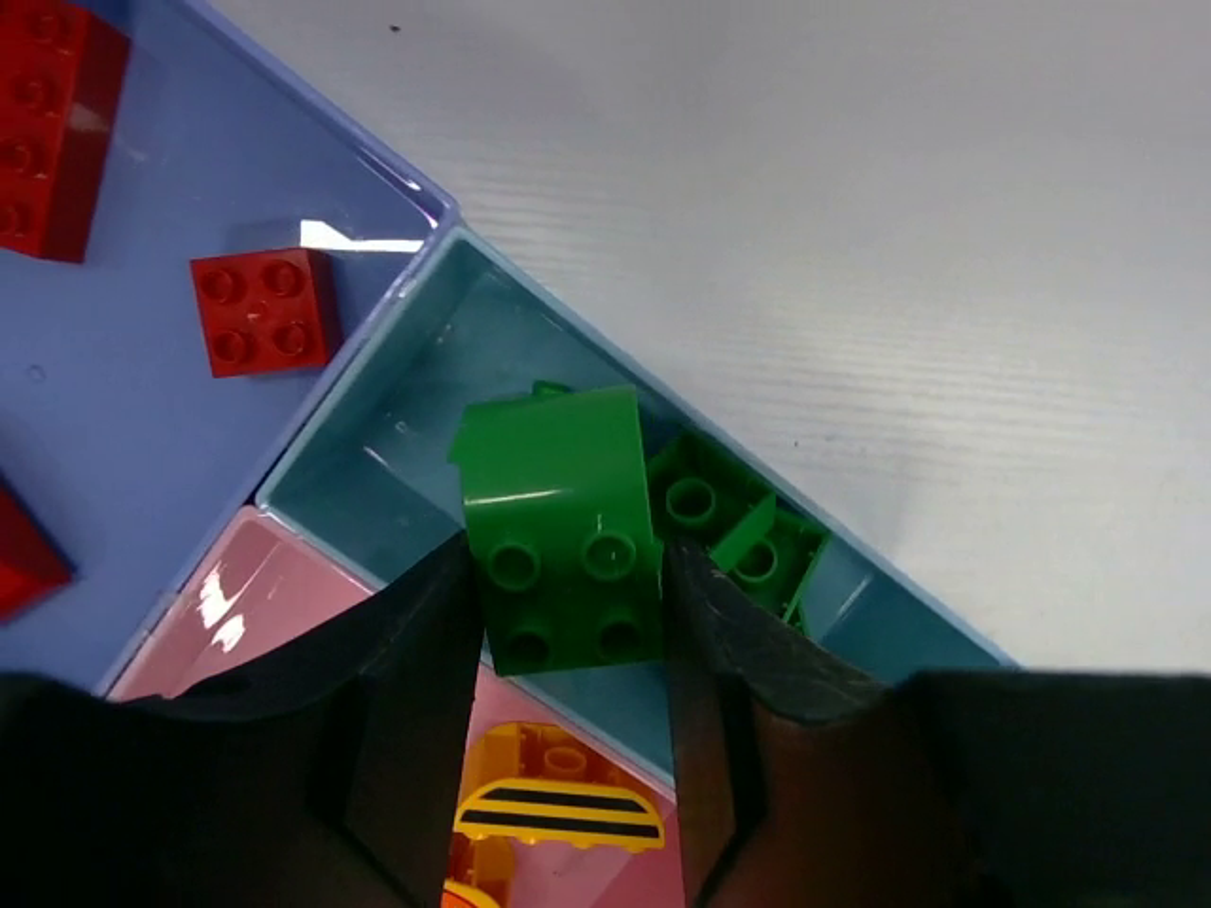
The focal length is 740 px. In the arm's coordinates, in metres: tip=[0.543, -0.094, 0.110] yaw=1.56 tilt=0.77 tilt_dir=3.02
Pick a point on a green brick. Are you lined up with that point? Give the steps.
Green brick: at (564, 549)
Spot straight below the gripper: (570, 549)
Gap right in the image: about -0.002 m
Gap up in the image: about 0.004 m
Image right, in the arm's axes = (cos(yaw), sin(yaw)) = (cos(1.56), sin(1.56)) = (0.011, 1.000)
Image up, in the arm's axes = (-sin(yaw), cos(yaw)) = (-1.000, 0.011)
Move = gap right * image right + gap up * image up = -0.002 * (0.011, 1.000) + 0.004 * (-1.000, 0.011) = (-0.004, -0.002) m
Target = tip + move = (0.543, -0.094) + (-0.004, -0.002) = (0.539, -0.096) m
Length of the move = sqrt((-0.004)^2 + (-0.002)^2) = 0.004 m
Lined up (within 0.02 m)? 0.004 < 0.02, so yes
